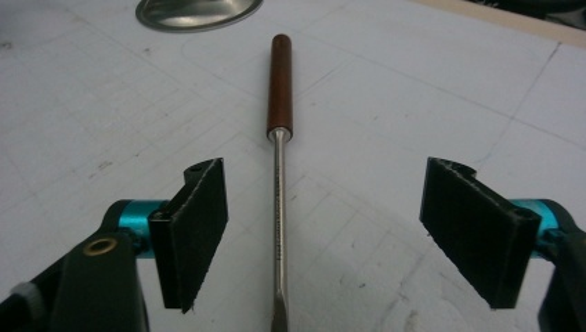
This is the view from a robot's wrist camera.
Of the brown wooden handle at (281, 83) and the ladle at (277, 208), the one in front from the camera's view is the ladle.
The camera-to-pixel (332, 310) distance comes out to 13.6 centimetres.
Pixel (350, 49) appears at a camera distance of 27.5 centimetres.
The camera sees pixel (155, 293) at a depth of 14.1 centimetres.
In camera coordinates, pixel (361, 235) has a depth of 15.9 centimetres.
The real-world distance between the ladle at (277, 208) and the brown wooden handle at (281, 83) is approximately 9.7 centimetres.
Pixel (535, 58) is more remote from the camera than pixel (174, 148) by 5.0 centimetres.
